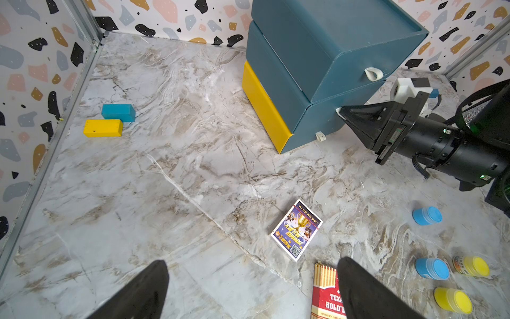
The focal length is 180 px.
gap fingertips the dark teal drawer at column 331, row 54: 8.8 in
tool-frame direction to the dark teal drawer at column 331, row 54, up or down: up
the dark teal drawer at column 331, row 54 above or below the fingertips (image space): above
